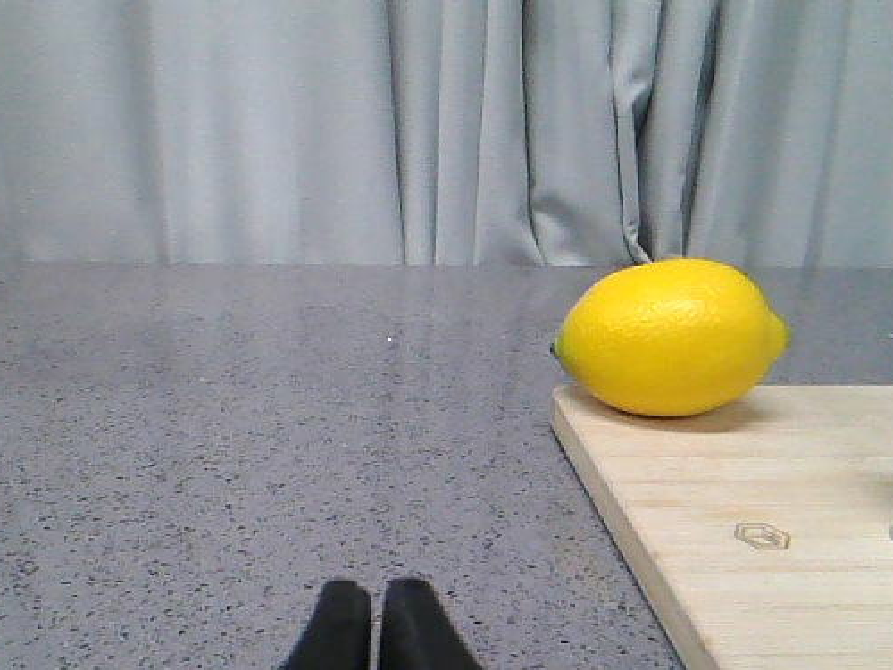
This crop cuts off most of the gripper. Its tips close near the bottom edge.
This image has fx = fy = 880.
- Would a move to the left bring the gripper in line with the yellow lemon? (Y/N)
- N.
